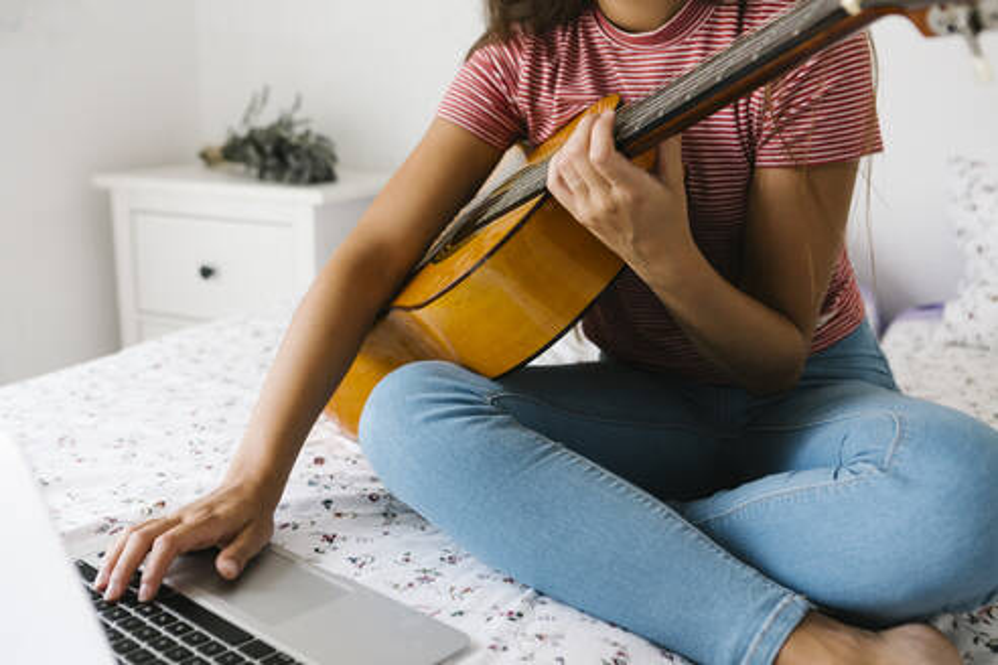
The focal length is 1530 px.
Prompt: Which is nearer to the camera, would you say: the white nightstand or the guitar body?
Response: the guitar body

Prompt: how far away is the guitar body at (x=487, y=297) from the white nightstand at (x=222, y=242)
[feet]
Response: 4.5 feet

